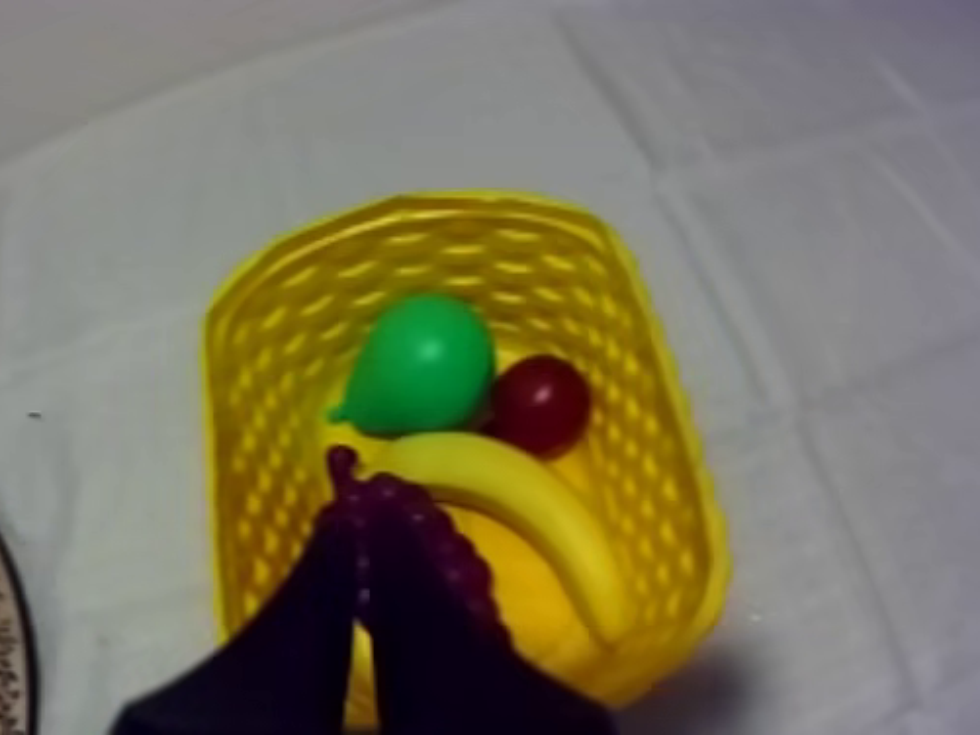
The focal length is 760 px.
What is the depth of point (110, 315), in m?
0.462
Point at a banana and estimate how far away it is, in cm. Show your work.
Location: (482, 475)
Edges: (414, 435), (631, 596)
Span in pixels = sqrt((631 - 414)^2 + (596 - 435)^2) = 270 px
Real span ≈ 12.4 cm
Depth = focal length * real span / span in pixels = 760 * 12.4 / 270 = 34.9 cm
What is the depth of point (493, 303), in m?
0.376
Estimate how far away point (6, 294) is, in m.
0.491
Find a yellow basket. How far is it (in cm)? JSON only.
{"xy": [513, 251], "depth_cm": 34.3}
